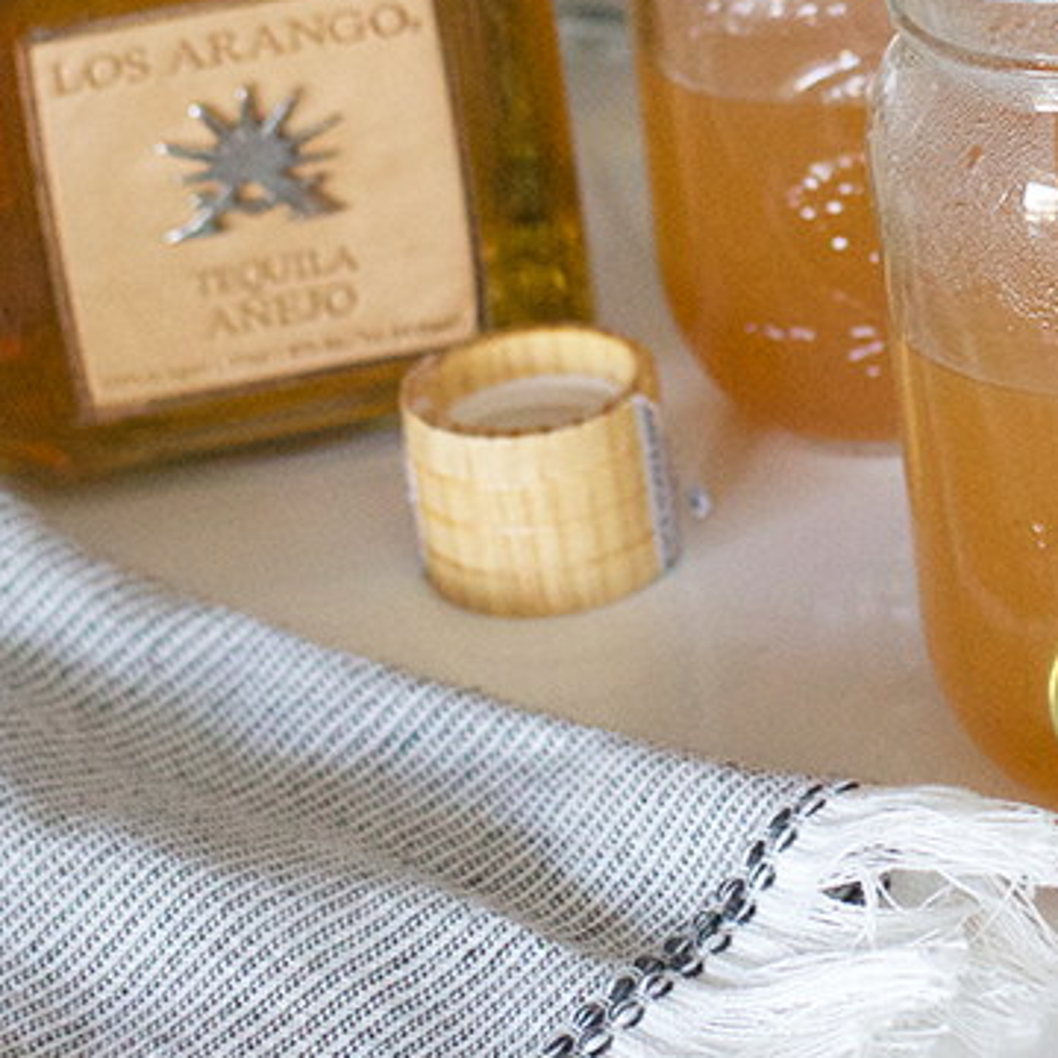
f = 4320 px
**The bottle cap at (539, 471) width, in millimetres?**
39 mm

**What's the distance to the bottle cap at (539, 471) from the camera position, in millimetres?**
659 mm

